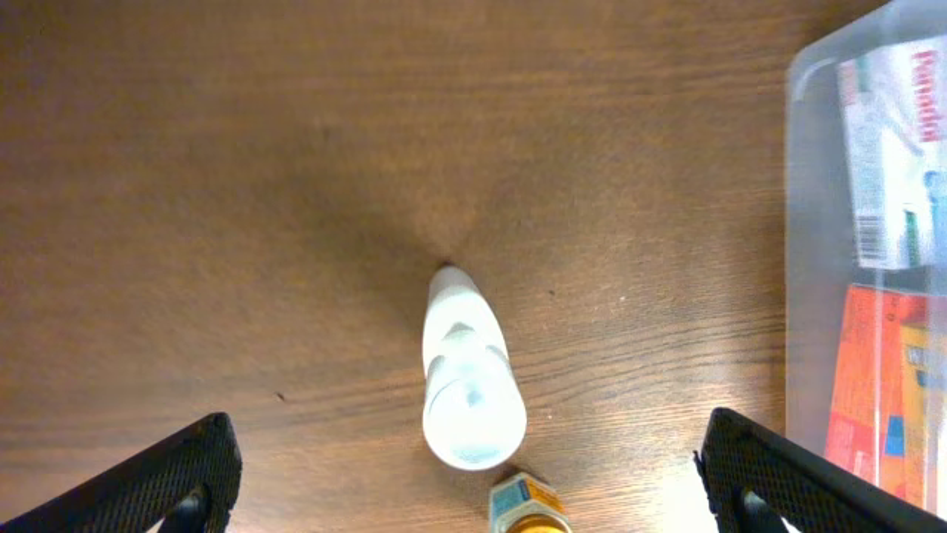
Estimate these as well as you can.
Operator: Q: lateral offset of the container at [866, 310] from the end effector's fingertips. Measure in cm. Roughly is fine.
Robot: right 23
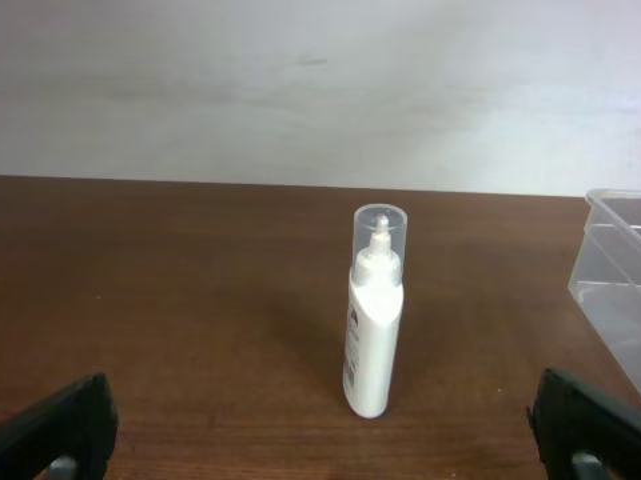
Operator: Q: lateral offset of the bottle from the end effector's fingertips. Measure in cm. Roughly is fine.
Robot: right 3
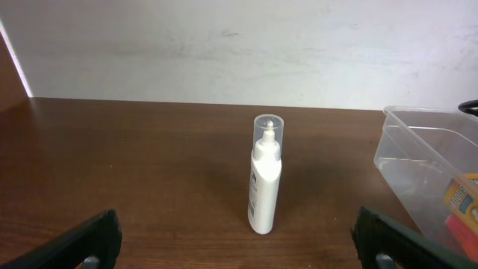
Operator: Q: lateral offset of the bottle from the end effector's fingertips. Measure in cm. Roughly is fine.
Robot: right 3
